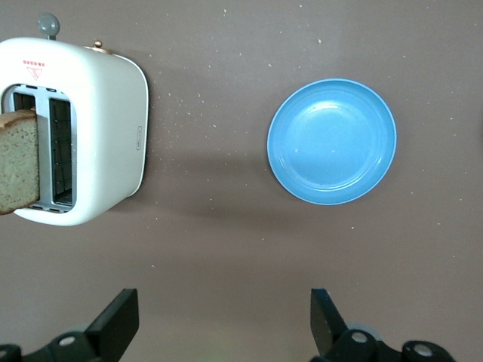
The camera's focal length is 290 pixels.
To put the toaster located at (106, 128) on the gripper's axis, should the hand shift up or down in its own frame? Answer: up
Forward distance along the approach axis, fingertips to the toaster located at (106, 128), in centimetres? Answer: approximately 19.9 centimetres
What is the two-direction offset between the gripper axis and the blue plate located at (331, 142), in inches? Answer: right 6.0 inches, then up 4.1 inches
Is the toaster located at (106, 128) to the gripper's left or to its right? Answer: left
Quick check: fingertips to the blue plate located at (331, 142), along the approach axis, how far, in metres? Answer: approximately 0.318 metres
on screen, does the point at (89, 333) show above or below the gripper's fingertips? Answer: below
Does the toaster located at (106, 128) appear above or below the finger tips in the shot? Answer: above
